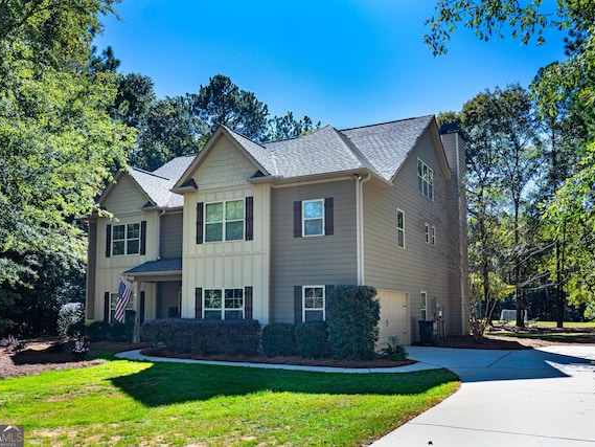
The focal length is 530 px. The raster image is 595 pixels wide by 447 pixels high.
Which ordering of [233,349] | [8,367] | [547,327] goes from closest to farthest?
[8,367]
[233,349]
[547,327]

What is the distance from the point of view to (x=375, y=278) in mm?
15949

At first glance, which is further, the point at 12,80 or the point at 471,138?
the point at 471,138

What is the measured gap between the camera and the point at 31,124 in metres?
13.3

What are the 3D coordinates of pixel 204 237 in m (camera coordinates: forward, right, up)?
(17.61, -3.10, -0.45)

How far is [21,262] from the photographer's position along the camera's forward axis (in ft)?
70.0

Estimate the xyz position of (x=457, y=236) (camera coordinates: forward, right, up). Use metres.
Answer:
(21.81, 6.57, -0.51)

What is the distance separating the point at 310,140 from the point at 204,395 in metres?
11.3

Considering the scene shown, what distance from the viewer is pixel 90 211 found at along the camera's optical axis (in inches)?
678

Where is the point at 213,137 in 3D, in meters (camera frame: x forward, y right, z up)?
(17.49, -2.77, 2.84)

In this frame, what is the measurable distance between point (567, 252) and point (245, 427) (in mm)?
27993

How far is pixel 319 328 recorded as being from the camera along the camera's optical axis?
1455cm

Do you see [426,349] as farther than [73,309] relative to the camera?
No

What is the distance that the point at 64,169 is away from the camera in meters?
14.2

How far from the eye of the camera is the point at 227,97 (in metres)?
49.1

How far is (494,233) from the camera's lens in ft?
65.7

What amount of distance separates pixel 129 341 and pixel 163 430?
13579 mm

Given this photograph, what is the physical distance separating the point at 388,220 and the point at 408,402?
949 centimetres

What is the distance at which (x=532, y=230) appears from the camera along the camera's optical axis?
21826 mm

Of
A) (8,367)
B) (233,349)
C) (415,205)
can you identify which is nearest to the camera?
(8,367)

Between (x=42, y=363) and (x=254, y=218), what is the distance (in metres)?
7.19

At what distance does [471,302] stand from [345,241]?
24.6 ft

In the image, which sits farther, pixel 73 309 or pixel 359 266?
pixel 73 309
